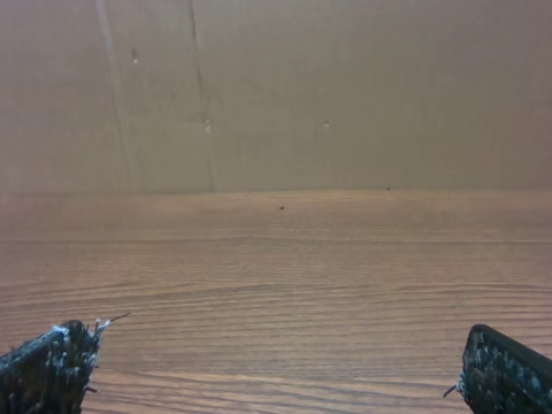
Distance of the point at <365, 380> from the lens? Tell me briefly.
Looks like 0.293m.

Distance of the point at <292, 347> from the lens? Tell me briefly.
Looks like 0.328m.

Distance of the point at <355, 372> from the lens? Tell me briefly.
Looks like 0.301m.

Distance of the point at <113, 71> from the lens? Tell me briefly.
Looks like 0.589m.

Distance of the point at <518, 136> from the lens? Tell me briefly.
Looks like 0.564m.

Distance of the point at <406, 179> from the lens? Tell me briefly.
Looks like 0.612m.

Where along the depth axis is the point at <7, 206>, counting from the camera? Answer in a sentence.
I'd estimate 0.652m.

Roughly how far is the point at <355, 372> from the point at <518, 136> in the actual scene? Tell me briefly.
Roughly 0.474m.

